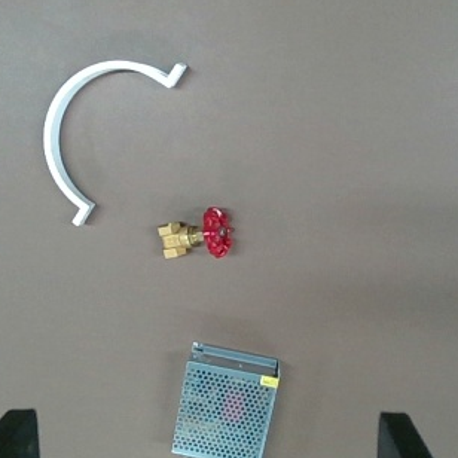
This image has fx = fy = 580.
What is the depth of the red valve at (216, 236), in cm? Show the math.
Physical span: about 4.8 cm
Endpoints: (215, 256), (219, 208)
Span in pixels = sqrt((219 - 215)^2 + (256 - 208)^2) = 48 px
Distance = focal length * physical span / span in pixels = 580 * 4.8 / 48 = 58.0 cm
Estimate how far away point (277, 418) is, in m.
0.655
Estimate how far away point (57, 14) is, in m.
0.589
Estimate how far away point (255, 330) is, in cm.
63.9
